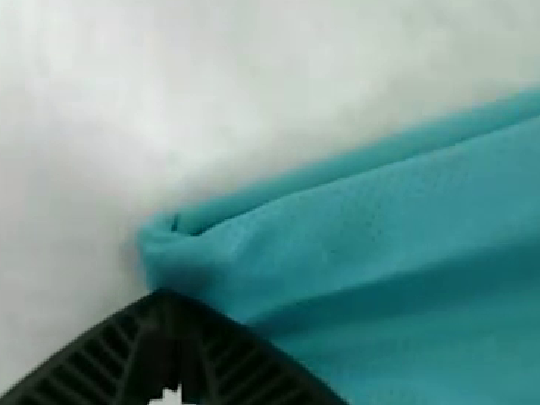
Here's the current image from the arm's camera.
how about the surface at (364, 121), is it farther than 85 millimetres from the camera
Yes.
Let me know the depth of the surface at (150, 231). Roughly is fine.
118 millimetres.
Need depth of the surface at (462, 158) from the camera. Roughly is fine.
114 millimetres.
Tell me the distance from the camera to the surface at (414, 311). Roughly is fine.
122 millimetres.
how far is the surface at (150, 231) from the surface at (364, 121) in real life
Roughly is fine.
42 millimetres.
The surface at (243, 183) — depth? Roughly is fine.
116 millimetres.
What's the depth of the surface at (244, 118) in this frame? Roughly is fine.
114 millimetres.
